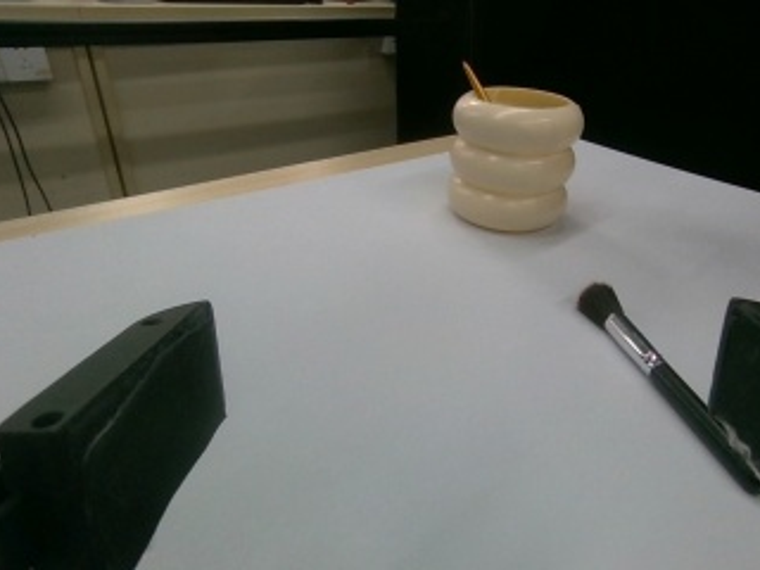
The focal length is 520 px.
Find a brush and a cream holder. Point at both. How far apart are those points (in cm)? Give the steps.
Brush: at (599, 307), depth ~ 31.4 cm
Cream holder: at (518, 129), depth ~ 37.6 cm
Offset in the image plane ~ 13.3 cm
Depth offset = 37.6 - 31.4 = 6.2 cm
Straight-line distance = sqrt(offset in the image plane**2 + depth offset**2) = sqrt(13.3**2 + 6.2**2) = 14.7 cm
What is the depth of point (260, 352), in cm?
27.8
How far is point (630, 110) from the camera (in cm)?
95.2
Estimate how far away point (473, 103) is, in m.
0.395
